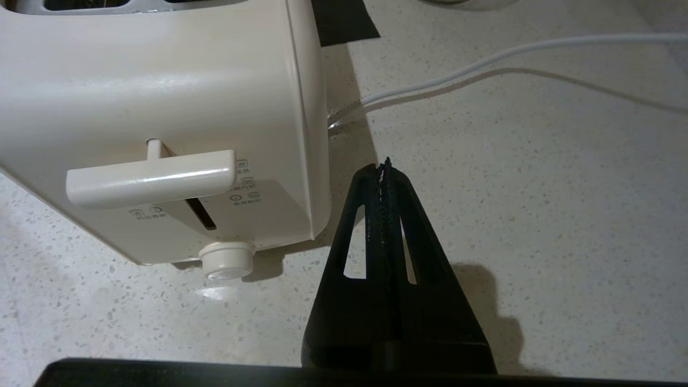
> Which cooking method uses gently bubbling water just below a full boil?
Simmering
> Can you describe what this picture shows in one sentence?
A black gripper points over a pale speckled countertop beside a cream-coloured toaster, with a white cable running across the surface.
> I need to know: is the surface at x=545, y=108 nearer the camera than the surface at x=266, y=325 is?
No
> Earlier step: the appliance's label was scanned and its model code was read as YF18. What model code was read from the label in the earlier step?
YF18
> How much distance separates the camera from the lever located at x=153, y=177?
11.7 cm
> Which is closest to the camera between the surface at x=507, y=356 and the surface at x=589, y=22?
The surface at x=507, y=356
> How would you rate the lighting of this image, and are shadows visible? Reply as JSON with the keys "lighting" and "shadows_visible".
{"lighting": "somewhat dim", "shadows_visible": true}
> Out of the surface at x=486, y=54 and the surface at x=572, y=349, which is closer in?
The surface at x=572, y=349
